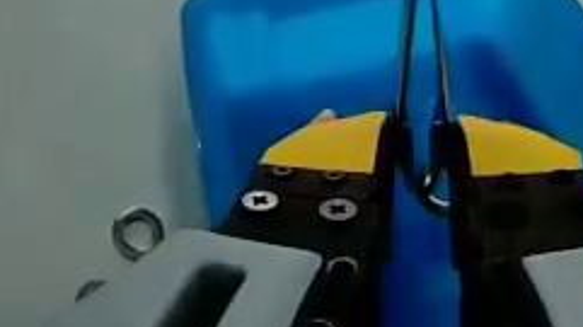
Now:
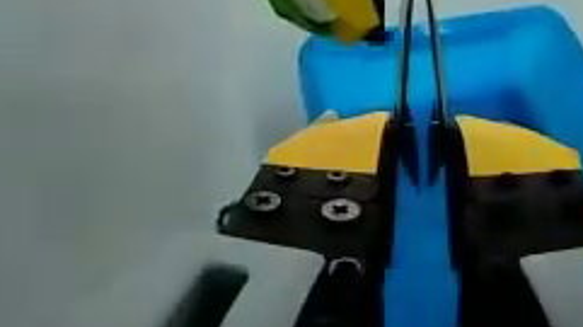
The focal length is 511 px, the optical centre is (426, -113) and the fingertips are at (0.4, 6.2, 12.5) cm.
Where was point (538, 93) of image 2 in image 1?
[513, 44]
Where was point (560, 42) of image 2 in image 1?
out of view
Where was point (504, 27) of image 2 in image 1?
out of view
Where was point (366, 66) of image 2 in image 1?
[274, 23]
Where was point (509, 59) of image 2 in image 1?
[472, 3]
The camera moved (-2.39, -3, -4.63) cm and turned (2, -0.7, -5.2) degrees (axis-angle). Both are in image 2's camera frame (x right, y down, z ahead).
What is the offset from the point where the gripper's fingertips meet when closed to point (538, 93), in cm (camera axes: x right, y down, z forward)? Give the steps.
Same point in image 1: (513, 44)
Lens distortion: too large to triangulate
Depth ≈ 23.3 cm
Right of the camera ≈ 5.5 cm
Down from the camera ≈ 10.1 cm
Offset = (right, down, depth) - fingertips = (5.5, 10.1, 23.3) - (0.4, 6.2, 12.5) = (5.1, 3.9, 10.8) cm
Would the fingertips close on that exact spot? no
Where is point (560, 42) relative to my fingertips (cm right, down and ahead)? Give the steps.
Same point in image 1: out of view, so can't triangulate
Depth ≈ 22.5 cm
Right of the camera ≈ 6.2 cm
Down from the camera ≈ 7.2 cm
Offset = (right, down, depth) - fingertips = (6.2, 7.2, 22.5) - (0.4, 6.2, 12.5) = (5.8, 1.0, 10.0) cm
Would the fingertips close on that exact spot? no
